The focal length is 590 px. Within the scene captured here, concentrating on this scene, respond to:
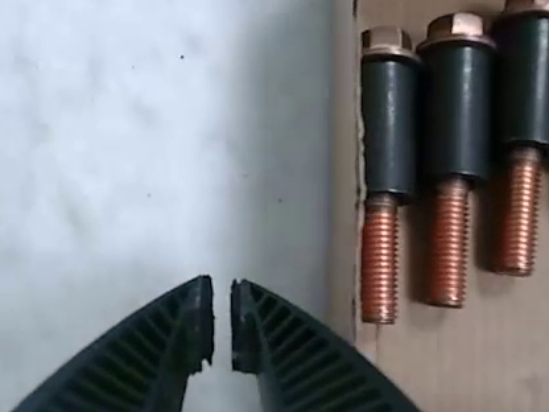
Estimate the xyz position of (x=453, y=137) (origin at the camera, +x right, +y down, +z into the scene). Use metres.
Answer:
(0.055, -0.021, 0.184)

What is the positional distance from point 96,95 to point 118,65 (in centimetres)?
1.3

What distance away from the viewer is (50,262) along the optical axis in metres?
0.197

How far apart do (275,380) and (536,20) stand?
147 millimetres

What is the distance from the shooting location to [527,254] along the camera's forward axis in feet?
0.609

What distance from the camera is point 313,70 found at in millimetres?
210

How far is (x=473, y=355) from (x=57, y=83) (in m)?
0.168

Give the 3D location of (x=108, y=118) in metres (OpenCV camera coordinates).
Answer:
(-0.058, -0.031, 0.206)

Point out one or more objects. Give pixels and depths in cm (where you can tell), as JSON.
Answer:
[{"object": "box floor", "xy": [511, 375], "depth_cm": 19.3}, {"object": "box wall", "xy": [346, 85]}]

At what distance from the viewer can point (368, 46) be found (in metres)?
0.187

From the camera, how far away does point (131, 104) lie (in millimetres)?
206

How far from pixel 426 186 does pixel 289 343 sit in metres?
0.104

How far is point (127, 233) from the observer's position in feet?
0.650

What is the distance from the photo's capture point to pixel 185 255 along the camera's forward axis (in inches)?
7.76

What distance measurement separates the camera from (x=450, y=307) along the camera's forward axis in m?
0.187
